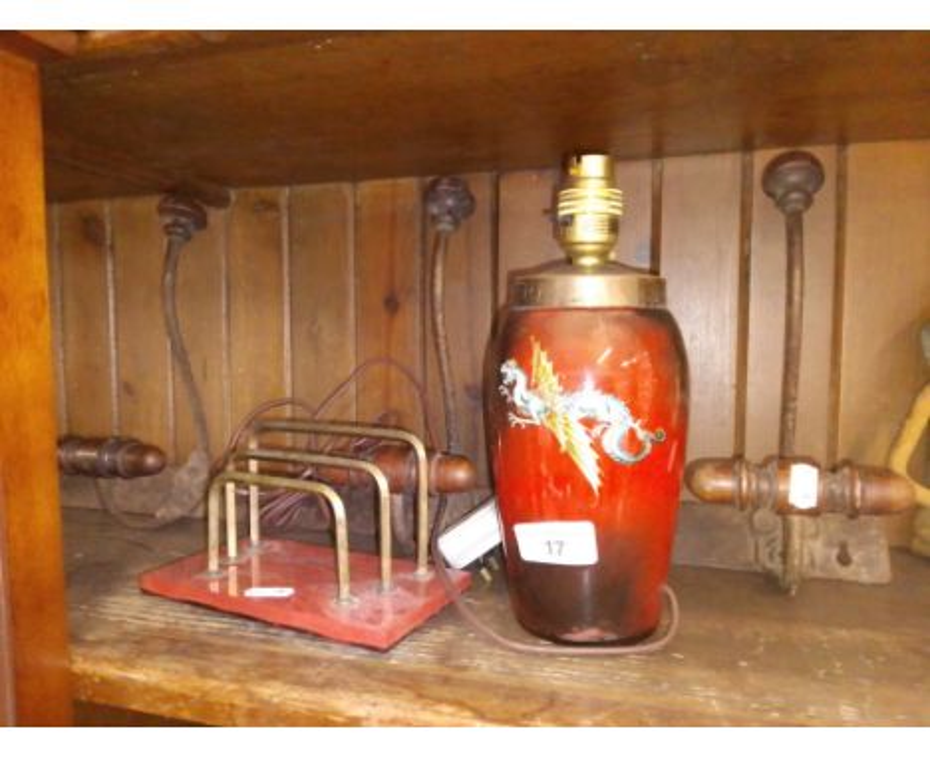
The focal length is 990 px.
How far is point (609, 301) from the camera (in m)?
0.528
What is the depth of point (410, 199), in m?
0.755
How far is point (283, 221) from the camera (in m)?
0.793
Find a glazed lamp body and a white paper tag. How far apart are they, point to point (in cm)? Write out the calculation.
Glazed lamp body: at (589, 465), depth ≈ 52.1 cm
White paper tag: at (557, 543), depth ≈ 53.3 cm
Offset in the image plane ≈ 4.5 cm
Depth offset = 53.3 - 52.1 = 1.2 cm
Total distance = √(offset in the image plane² + depth offset²) = √(4.5² + 1.2²) = 4.7 cm
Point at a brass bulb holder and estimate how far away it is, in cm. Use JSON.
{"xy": [589, 209], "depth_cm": 54.1}
